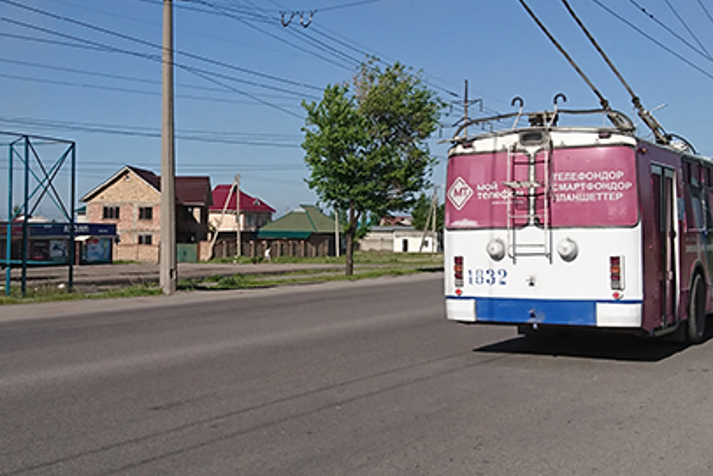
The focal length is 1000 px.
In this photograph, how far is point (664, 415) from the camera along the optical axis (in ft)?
30.5

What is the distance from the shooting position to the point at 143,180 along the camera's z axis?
76878 mm

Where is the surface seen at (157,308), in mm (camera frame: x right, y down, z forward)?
(-4764, 1676, 23651)

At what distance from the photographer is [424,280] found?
39.7 meters

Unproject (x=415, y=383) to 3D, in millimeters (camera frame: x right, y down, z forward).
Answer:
(623, 1567, 10870)

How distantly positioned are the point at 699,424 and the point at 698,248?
6.62 m

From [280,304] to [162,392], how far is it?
14525 mm

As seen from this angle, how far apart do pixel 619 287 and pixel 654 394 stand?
199 cm

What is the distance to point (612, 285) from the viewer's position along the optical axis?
12.2 m

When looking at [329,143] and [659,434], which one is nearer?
[659,434]

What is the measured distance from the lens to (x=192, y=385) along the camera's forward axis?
34.5 feet

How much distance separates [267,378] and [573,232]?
421 cm

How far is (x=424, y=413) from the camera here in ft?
29.9

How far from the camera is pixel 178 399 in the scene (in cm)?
961

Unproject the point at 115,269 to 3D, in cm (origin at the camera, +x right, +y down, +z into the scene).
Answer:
(-1235, 162, 5047)

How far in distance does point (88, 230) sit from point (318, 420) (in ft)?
128

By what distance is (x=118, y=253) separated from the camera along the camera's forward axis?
77789 millimetres

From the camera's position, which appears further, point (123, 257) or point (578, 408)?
point (123, 257)

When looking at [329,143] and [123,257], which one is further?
[123,257]

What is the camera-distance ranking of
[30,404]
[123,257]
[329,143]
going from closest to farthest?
[30,404] < [329,143] < [123,257]

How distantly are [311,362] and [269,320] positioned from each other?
683cm

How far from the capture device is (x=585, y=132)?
1247cm

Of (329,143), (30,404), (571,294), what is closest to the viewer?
(30,404)
